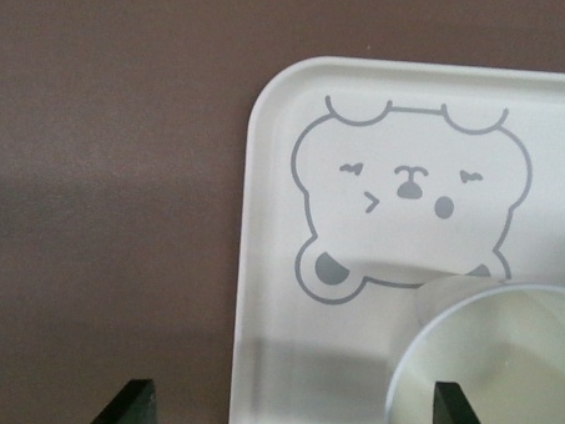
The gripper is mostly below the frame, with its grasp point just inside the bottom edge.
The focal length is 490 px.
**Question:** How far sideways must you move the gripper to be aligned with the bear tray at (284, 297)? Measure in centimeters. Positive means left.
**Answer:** 0.7

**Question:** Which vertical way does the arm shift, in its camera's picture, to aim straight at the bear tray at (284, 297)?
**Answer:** up

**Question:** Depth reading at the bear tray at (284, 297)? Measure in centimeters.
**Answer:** 21.3

